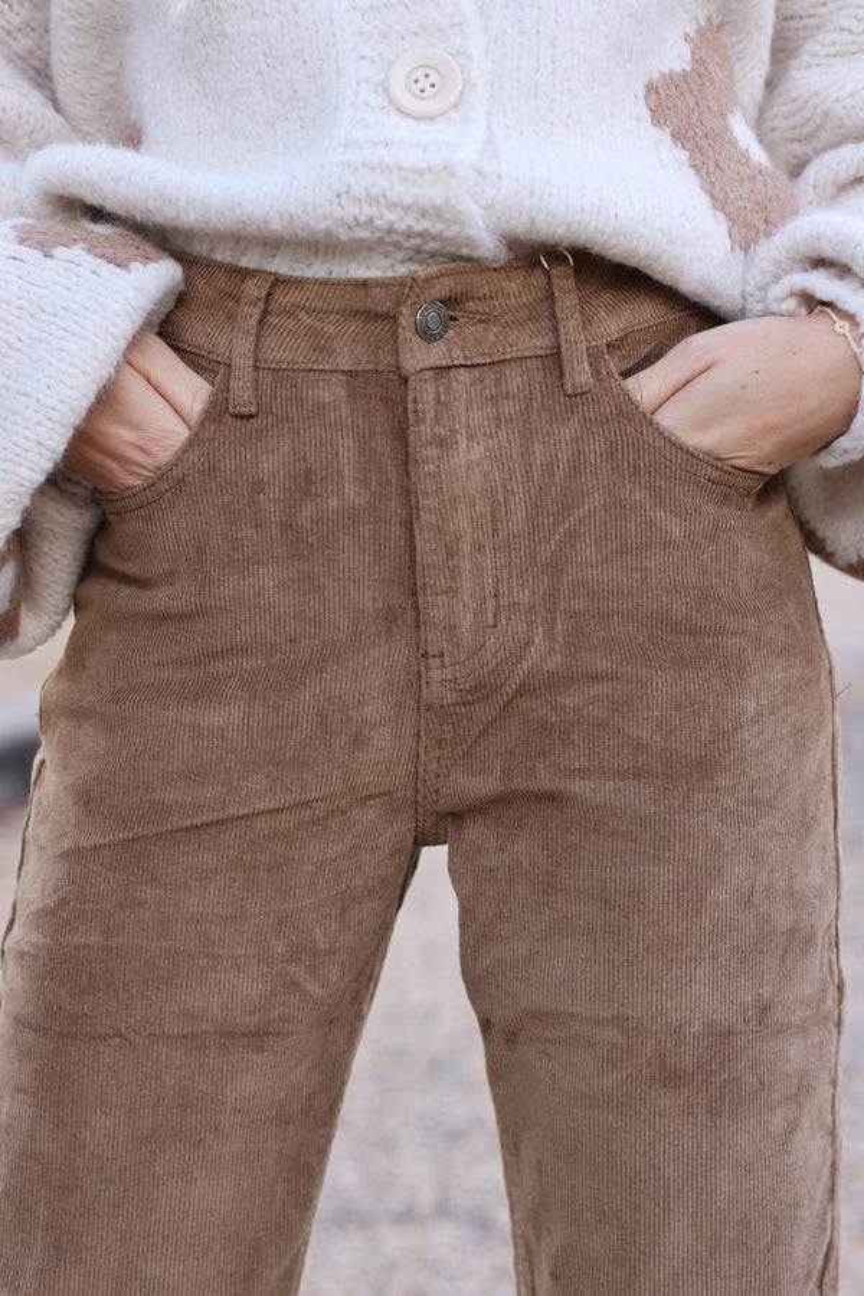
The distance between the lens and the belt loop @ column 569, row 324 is 103.2 centimeters.
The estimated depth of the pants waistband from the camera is 103.8 centimeters.
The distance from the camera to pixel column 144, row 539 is 105.1 centimeters.
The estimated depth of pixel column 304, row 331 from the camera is 104.2 centimeters.
